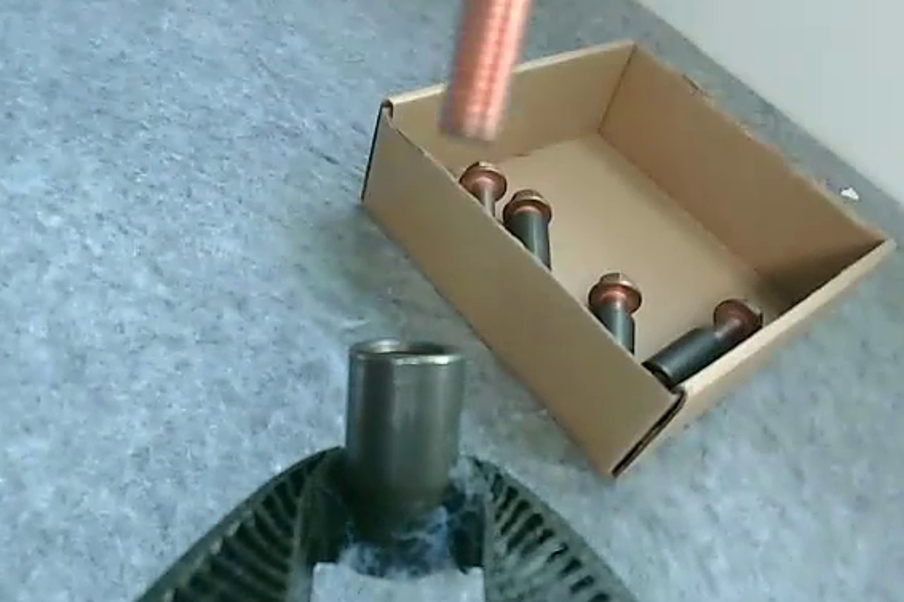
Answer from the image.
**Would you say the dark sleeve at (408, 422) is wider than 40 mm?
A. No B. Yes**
A.

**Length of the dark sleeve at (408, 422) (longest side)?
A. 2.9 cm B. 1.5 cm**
A.

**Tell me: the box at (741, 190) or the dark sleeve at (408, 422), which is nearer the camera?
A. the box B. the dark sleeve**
B.

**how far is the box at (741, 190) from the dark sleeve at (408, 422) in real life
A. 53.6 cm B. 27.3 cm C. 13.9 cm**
B.

